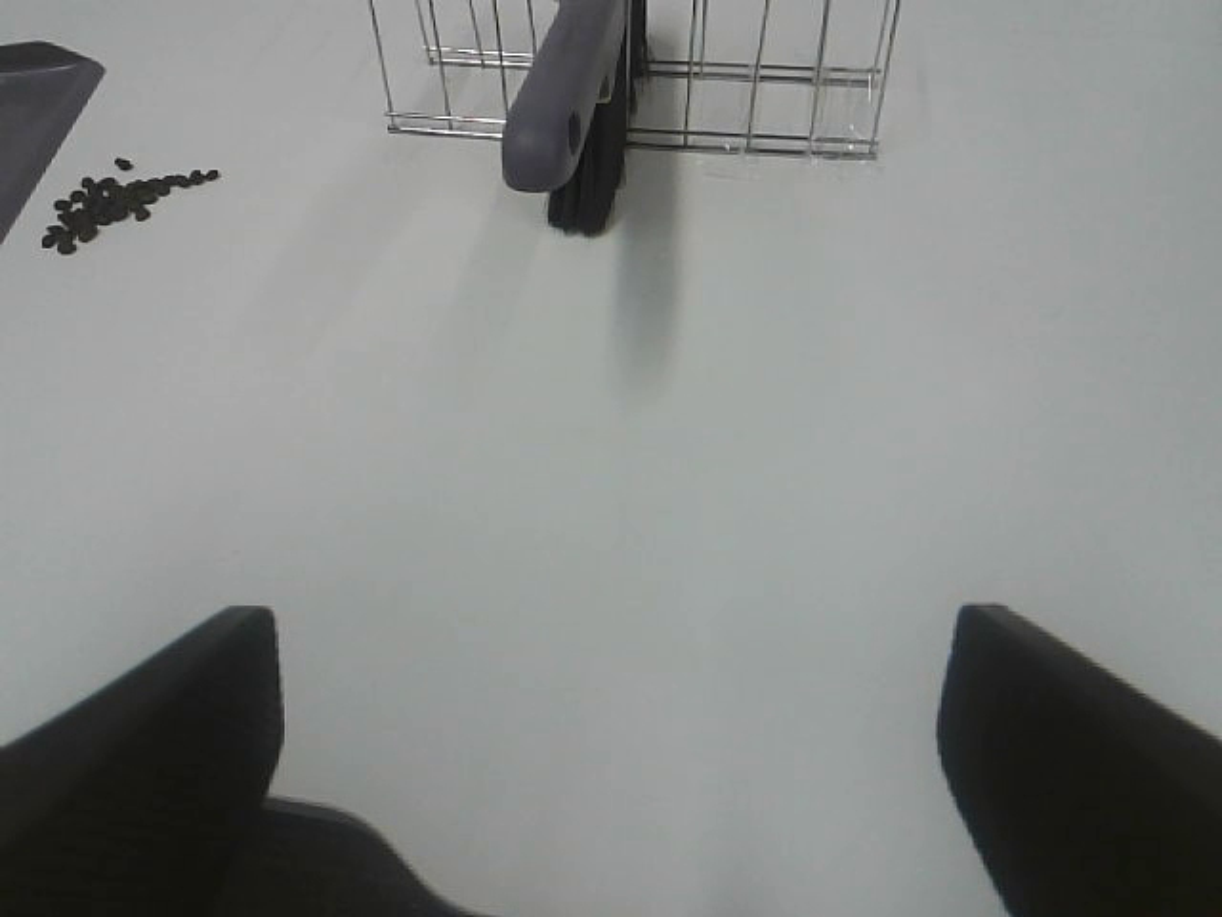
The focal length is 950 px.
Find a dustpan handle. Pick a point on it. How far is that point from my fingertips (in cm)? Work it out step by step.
Where the fingertips would meet: pixel (613, 673), depth ≈ 12.0 cm
Dustpan handle: pixel (575, 62), depth ≈ 39.1 cm
Ahead = object depth − fingertip depth = 39.1 − 12.0 = 27.1 cm
Right of the fingertips ≈ -1.5 cm
Down from the fingertips ≈ -17.9 cm
Total distance = √(ahead² + right² + down²) = √(27.1² + (-1.5)² + (-17.9)²) = 32.5 cm
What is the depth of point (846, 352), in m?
0.473
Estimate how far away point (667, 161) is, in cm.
57.5
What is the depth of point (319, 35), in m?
0.666
